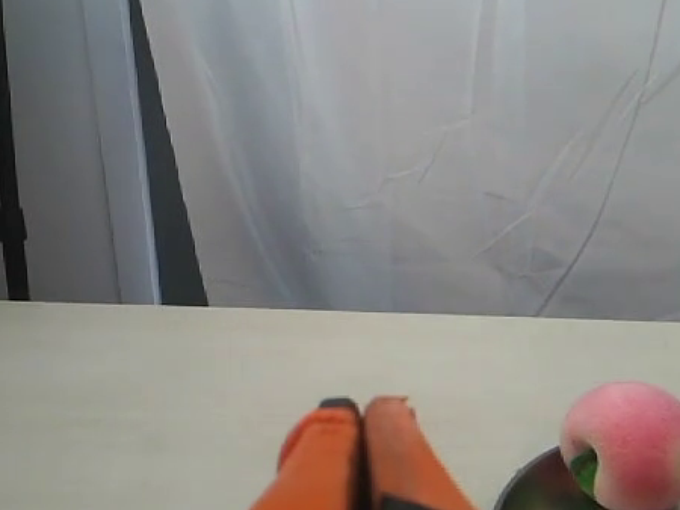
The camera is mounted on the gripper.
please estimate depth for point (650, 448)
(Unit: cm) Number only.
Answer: 40.6
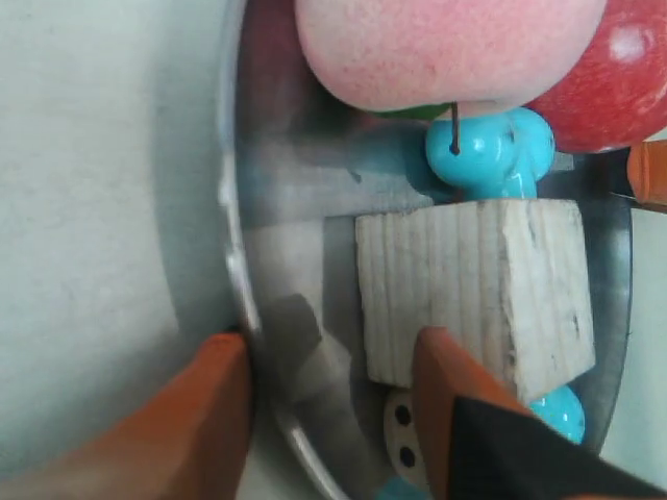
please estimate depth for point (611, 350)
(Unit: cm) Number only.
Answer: 26.3
